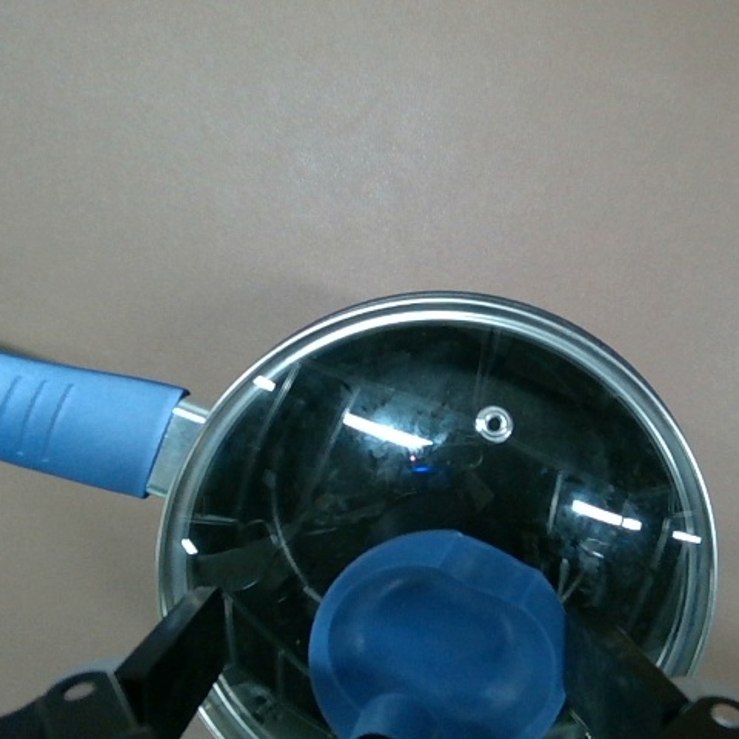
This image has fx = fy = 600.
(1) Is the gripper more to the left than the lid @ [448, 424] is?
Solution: Yes.
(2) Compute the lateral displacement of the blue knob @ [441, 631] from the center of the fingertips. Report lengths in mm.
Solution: 11 millimetres to the right.
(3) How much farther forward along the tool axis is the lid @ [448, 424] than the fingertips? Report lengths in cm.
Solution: 1.6 centimetres.
